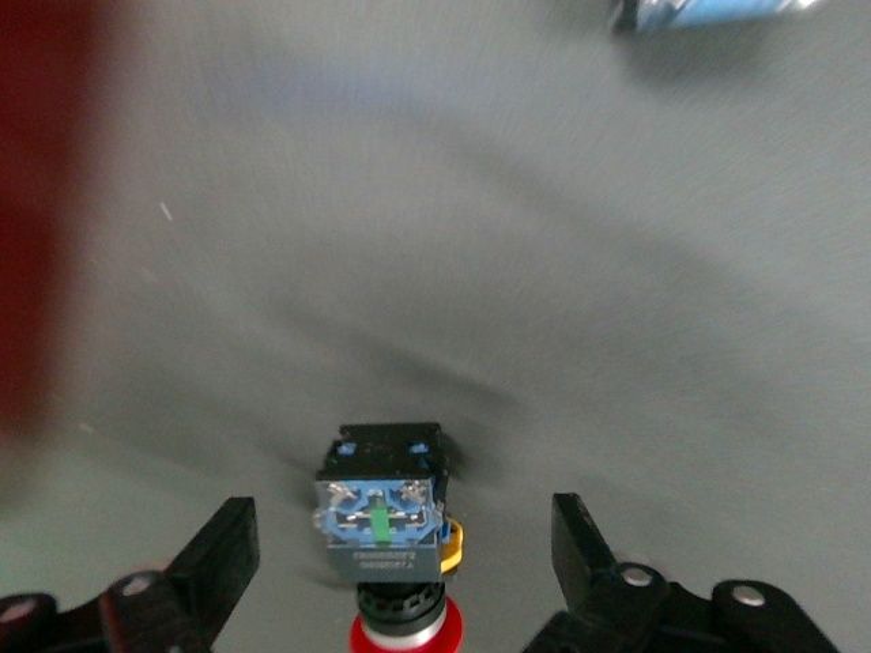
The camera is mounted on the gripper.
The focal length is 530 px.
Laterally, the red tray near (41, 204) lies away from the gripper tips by 10.2 centimetres left.
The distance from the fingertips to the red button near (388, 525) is 2.9 centimetres.
